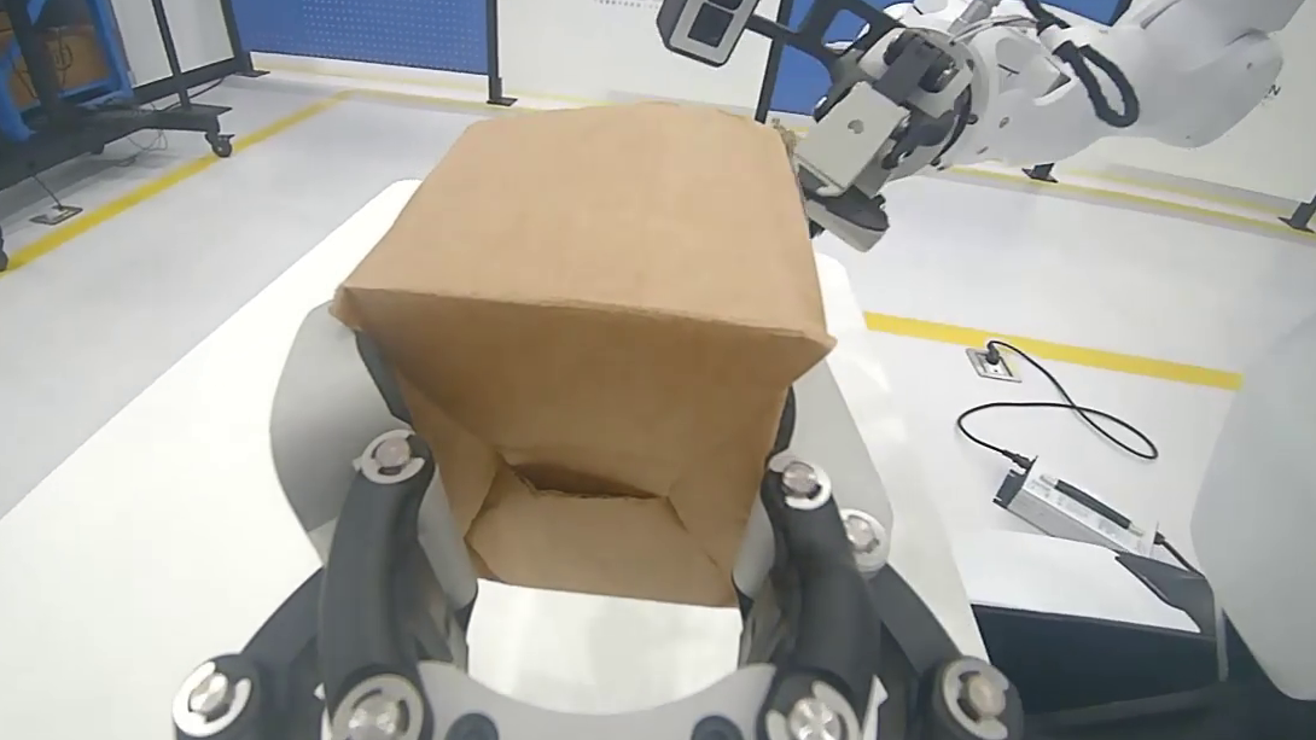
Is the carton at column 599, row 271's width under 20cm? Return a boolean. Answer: True
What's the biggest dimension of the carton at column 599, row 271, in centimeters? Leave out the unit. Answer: 10.9
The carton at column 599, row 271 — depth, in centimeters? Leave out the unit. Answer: 9.3
